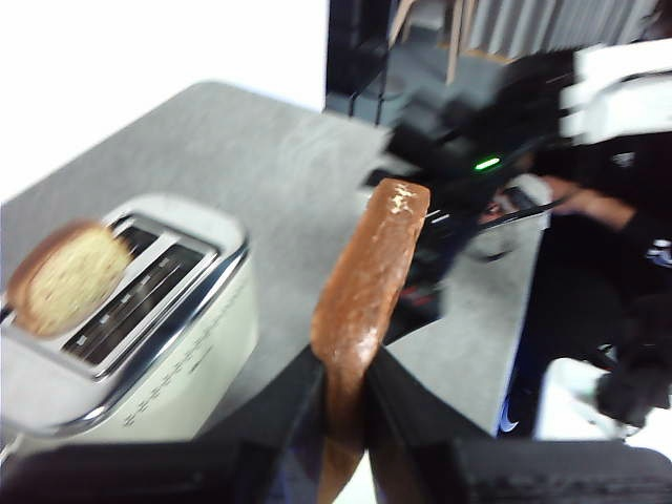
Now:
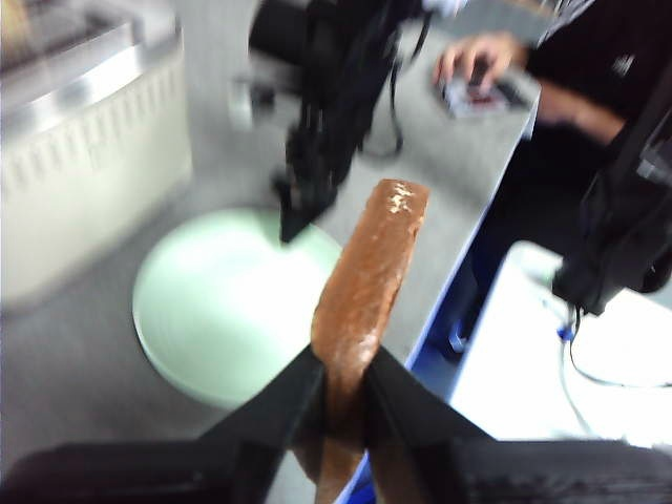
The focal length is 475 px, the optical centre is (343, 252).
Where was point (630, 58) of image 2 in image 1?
[629, 153]
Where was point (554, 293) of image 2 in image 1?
[601, 411]
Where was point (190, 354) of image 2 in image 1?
out of view
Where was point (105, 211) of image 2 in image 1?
[199, 403]
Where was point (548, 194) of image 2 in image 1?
[573, 276]
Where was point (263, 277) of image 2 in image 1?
hidden
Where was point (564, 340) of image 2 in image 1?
hidden
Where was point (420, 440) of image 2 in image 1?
on the gripper
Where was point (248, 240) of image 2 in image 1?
hidden
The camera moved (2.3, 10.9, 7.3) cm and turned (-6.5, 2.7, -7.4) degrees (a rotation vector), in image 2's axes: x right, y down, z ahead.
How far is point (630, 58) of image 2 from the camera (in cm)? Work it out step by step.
Match in image 1: (629, 153)
Lens distortion: small
Corrected for the turn = (629, 153) rotated by (6.5, -2.7, 7.4) degrees = (620, 136)
Parallax in y = 136 - 58 = 78 px
Pixels from centre = 136 - 252 = -116 px
Depth = (focal length × move down - pixels from centre × move ahead) / parallax = (475 × 10.9 - (-116) × 7.3) / 78 = (5177.5 - (-846.8)) / 78 = 6024.3 / 78 = 77.2 cm
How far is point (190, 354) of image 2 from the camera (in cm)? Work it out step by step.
Match in image 1: out of view, so can't triangulate
Depth by eye ≈ 39.8 cm
